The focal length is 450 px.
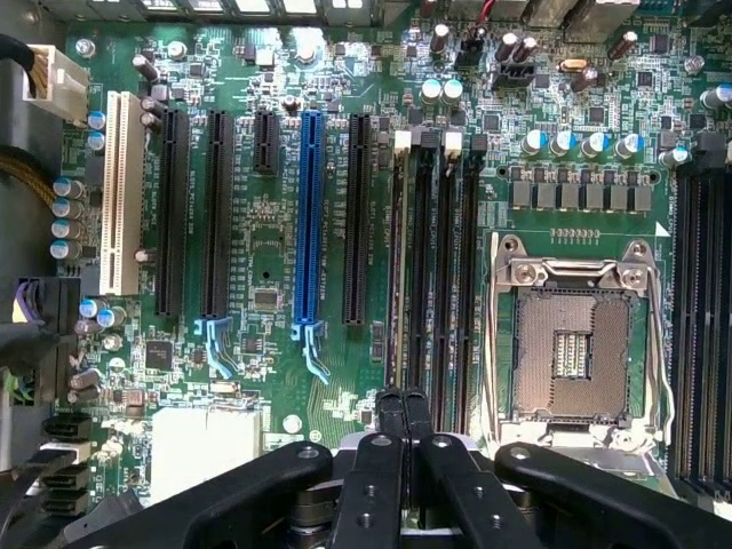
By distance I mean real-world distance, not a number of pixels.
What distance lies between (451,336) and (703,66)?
0.163m

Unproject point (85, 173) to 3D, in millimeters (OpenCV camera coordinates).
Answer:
(-125, -47, 199)

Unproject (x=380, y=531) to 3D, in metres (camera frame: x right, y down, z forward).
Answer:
(0.002, 0.041, 0.072)

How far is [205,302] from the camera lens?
0.193 meters

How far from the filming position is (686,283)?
0.194 metres

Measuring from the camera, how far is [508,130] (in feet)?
0.649

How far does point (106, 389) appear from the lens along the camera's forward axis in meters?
0.201

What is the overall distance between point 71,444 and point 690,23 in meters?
0.329

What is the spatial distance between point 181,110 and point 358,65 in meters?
0.080

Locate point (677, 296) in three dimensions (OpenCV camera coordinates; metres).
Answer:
(0.136, 0.008, 0.194)

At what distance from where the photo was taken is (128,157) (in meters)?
0.188

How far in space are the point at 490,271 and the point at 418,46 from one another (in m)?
0.105

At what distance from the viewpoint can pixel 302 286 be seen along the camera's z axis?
7.53 inches

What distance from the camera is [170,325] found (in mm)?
201

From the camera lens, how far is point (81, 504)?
0.198 meters

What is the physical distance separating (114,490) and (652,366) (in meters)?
0.245

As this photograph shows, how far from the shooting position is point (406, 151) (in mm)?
181

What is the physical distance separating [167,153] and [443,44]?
5.03 inches
